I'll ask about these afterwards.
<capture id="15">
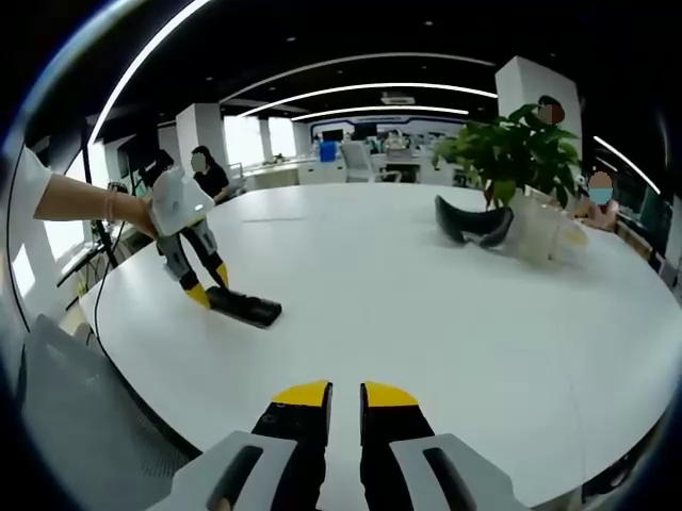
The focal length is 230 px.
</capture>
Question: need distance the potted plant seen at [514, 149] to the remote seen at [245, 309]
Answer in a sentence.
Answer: My estimate is 53.8 cm.

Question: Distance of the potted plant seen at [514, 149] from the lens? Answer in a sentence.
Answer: That's 28.7 cm.

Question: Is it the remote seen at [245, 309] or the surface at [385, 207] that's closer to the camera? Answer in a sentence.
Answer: The nearer one is the remote seen at [245, 309].

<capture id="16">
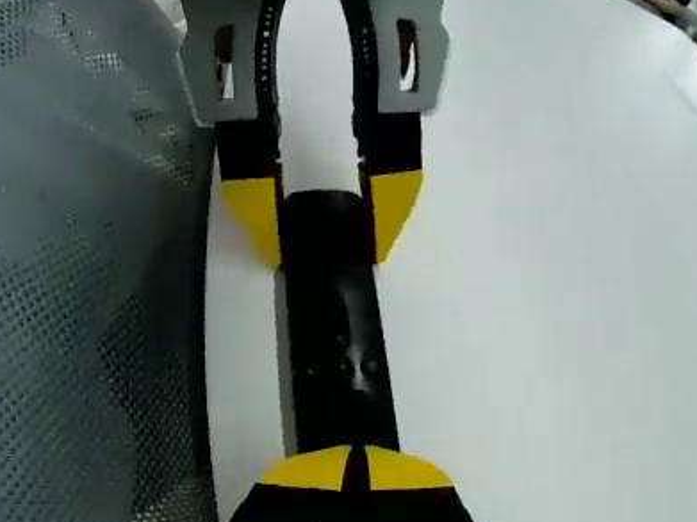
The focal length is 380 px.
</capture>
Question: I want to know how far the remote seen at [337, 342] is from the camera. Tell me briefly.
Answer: Approximately 14.7 cm.

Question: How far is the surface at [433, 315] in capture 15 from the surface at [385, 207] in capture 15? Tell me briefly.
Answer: Somewhere around 47.8 cm.

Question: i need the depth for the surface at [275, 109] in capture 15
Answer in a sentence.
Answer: It's roughly 459.4 cm from the lens.

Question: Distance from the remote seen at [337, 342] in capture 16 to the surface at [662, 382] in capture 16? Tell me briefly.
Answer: 18.8 cm or so.

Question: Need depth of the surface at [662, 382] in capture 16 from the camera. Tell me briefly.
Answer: Somewhere near 15.2 cm.

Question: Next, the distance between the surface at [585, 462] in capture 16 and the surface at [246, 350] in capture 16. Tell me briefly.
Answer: About 16.6 cm.

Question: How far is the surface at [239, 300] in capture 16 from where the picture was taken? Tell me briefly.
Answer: Close to 16.4 cm.

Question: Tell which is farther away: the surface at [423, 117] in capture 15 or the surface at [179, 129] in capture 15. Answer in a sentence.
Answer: The farther one is the surface at [423, 117] in capture 15.

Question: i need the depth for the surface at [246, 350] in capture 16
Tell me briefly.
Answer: About 15.3 cm.

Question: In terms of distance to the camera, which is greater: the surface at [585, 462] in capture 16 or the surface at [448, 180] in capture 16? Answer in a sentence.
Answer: The surface at [448, 180] in capture 16 is more distant.

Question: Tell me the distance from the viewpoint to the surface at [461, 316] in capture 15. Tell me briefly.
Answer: Maybe 25.1 cm.

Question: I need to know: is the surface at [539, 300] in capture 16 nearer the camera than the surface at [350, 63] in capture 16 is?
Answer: Yes

